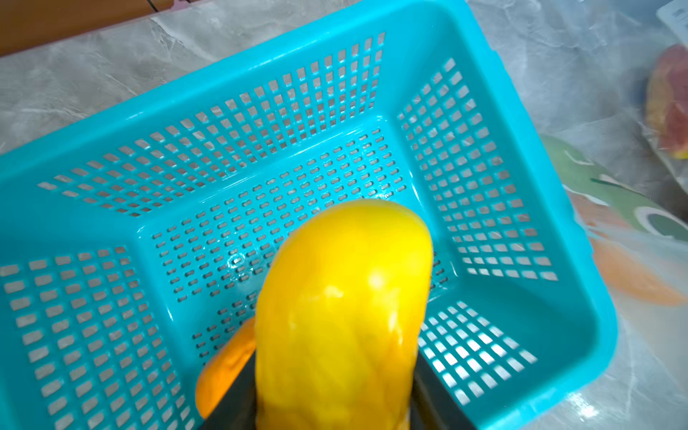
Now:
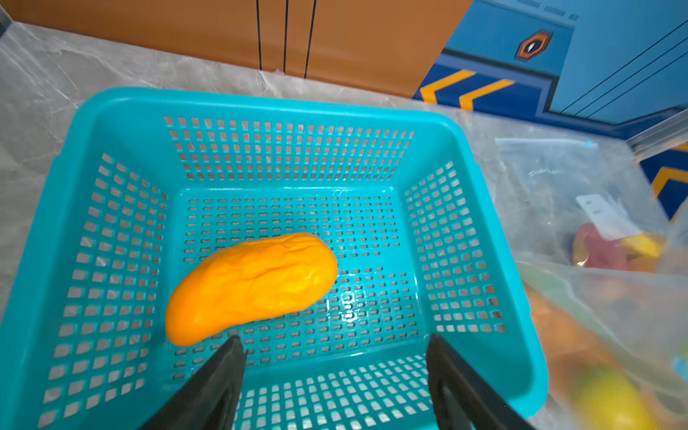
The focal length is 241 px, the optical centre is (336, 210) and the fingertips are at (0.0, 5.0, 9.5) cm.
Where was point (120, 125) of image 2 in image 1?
[1, 224]
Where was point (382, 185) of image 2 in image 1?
[366, 117]
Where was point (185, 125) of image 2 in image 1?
[88, 173]
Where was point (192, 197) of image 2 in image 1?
[153, 232]
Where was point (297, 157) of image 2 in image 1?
[251, 136]
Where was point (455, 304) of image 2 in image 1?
[480, 236]
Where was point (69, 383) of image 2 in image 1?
out of view
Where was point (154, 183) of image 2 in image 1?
[97, 246]
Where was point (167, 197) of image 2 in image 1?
[126, 248]
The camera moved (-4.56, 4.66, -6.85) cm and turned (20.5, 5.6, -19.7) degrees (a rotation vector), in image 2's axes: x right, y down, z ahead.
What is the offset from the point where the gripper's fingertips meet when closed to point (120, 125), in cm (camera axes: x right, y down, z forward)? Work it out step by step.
Same point in image 1: (1, 224)
Lens distortion: small
With the camera's turn undone = (1, 224) rotated by (-20.5, -5.6, 19.7) degrees = (-75, 181)
Parallax in x = -75 - 120 = -195 px
Pixels from centre = -75 - 336 = -411 px
Depth = (focal length · move right - pixels from centre · move ahead) / parallax = (241 · (-4.56) - (-411) · (-6.85)) / (-195) = (-1098.96 - 2815.35) / (-195) = -3914.31 / (-195) = 20.1 cm
Right of the camera ≈ -18.0 cm
Down from the camera ≈ -6.6 cm
From the fingertips = (right, down, depth) - fingertips = (-18.0, -6.6, 20.1) - (0.0, 5.0, 9.5) = (-18.0, -11.6, 10.6) cm
Would the fingertips close on that exact spot? no
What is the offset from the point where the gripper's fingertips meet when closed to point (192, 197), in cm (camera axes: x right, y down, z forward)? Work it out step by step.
Same point in image 1: (153, 232)
Lens distortion: small
With the camera's turn undone = (153, 232) rotated by (-20.5, -5.6, 19.7) degrees = (90, 250)
Parallax in x = 90 - 192 = -102 px
Pixels from centre = 90 - 336 = -246 px
Depth = (focal length · move right - pixels from centre · move ahead) / parallax = (241 · (-4.56) - (-246) · (-6.85)) / (-102) = (-1098.96 - 1685.1) / (-102) = -2784.06 / (-102) = 27.3 cm
Right of the camera = (x - centre x) · depth / focal length = (192 - 336) · 27.3 / 241 = -16.3 cm
Down from the camera = (y - centre y) · depth / focal length = (197 - 210) · 27.3 / 241 = -1.5 cm
From the fingertips = (right, down, depth) - fingertips = (-16.3, -1.5, 27.3) - (0.0, 5.0, 9.5) = (-16.3, -6.5, 17.8) cm
Would the fingertips close on that exact spot? no
